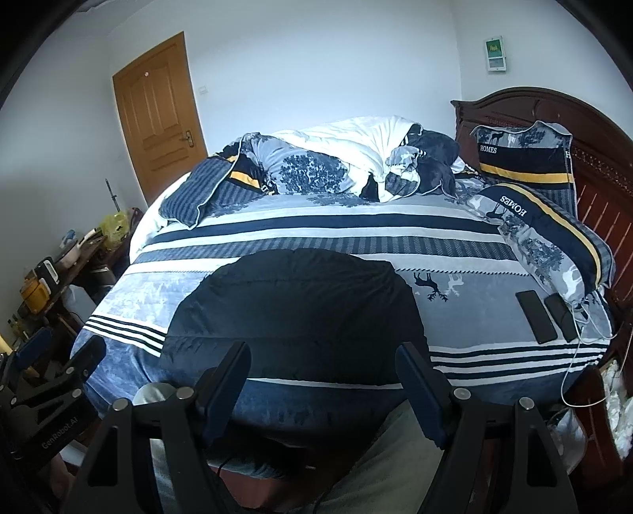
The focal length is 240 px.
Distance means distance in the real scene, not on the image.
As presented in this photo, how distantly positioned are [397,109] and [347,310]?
6.643 ft

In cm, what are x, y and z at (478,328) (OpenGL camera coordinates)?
(34.9, -11.1, -45.4)

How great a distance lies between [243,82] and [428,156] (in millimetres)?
1716

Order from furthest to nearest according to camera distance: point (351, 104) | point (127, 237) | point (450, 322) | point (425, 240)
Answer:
1. point (351, 104)
2. point (127, 237)
3. point (425, 240)
4. point (450, 322)

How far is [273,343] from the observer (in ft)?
1.43

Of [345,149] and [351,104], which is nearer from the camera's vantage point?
[345,149]

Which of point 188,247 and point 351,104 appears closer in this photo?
point 188,247

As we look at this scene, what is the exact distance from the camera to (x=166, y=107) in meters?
1.58

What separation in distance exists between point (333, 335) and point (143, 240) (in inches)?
48.06

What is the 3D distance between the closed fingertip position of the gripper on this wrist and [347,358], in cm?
30.9

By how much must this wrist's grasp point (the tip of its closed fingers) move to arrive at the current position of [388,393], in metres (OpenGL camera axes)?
(0.118, -0.165, -0.255)

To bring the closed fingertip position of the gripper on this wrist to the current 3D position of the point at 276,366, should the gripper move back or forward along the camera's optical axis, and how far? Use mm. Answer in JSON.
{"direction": "forward", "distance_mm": 275}

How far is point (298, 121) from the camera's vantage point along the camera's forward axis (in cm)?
179.3

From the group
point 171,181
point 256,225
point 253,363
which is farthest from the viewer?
point 171,181

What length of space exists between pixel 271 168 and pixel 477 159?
125.2cm

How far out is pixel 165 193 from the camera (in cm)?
112.4

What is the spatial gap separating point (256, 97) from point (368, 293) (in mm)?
2072

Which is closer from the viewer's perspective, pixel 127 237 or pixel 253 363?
pixel 253 363

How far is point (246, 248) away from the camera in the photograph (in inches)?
31.52

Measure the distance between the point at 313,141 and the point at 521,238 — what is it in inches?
39.26

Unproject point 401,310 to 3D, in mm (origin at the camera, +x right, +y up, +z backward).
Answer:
(156, -62, -450)

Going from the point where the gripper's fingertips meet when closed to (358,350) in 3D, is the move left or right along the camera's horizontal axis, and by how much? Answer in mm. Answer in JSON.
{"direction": "right", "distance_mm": 66}

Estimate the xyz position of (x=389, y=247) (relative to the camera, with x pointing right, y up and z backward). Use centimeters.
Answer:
(20.6, 9.4, -71.1)

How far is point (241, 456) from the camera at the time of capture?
476 millimetres

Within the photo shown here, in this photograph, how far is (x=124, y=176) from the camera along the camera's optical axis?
6.094 feet

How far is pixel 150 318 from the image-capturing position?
1.940 ft

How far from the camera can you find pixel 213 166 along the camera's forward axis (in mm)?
1099
